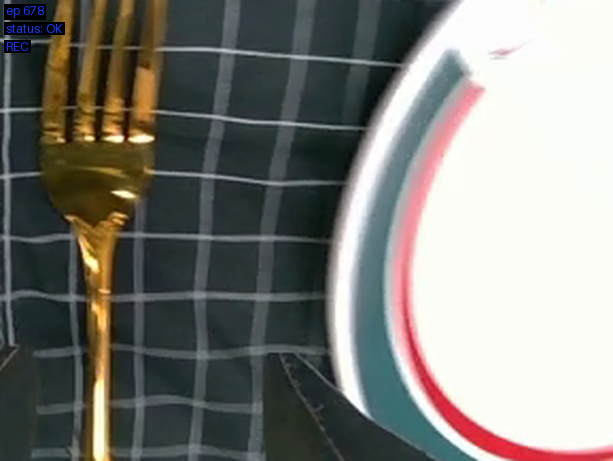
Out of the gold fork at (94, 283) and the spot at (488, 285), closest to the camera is the gold fork at (94, 283).
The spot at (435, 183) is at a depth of 22.7 centimetres.
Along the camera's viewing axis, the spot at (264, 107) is 20.4 centimetres out.
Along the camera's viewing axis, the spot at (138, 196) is 20.3 centimetres out.
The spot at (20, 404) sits 12.9 centimetres from the camera.
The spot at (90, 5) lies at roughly 18.2 centimetres from the camera.
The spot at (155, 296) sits 21.3 centimetres from the camera.
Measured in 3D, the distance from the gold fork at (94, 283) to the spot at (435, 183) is 9.3 centimetres.
